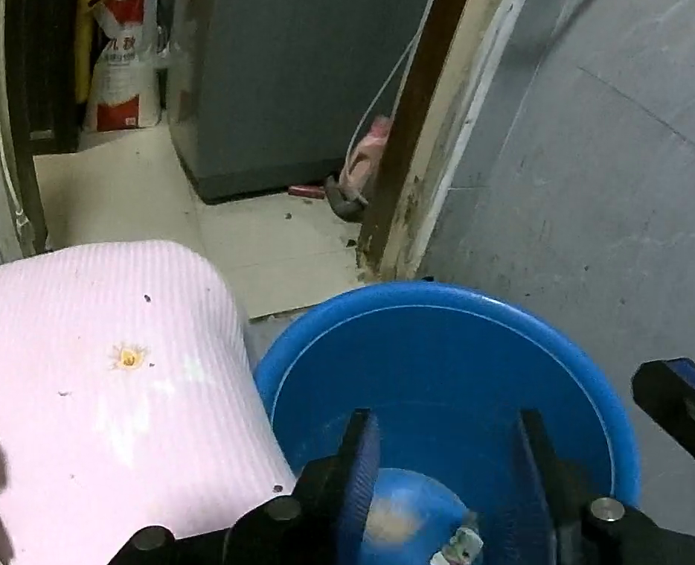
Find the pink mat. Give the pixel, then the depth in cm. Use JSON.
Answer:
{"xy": [89, 339], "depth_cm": 17.2}

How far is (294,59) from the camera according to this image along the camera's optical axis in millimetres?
893

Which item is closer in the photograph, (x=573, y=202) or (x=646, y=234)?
(x=646, y=234)

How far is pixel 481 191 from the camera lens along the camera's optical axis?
839 mm

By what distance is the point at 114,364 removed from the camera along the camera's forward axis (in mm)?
165

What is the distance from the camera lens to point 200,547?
0.075 m

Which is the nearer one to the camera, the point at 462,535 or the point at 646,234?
the point at 462,535

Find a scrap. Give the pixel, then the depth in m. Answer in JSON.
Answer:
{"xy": [458, 551], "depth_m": 0.435}

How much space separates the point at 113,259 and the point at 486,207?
0.751 m

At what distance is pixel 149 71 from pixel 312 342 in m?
1.297

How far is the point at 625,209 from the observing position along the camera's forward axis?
56.8cm

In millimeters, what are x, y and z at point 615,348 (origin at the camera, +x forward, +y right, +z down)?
(619, 415, 102)

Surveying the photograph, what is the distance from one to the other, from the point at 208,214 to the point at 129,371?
94.8 cm

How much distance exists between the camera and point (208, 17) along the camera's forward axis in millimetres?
761

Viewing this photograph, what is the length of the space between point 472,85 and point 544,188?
213 millimetres

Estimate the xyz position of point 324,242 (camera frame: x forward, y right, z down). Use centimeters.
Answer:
(105.6, -5.5, -9.2)

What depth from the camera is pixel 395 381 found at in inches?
16.40

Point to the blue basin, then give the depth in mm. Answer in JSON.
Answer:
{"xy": [588, 385], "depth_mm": 311}

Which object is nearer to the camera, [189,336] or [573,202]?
[189,336]

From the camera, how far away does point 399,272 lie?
37.38 inches
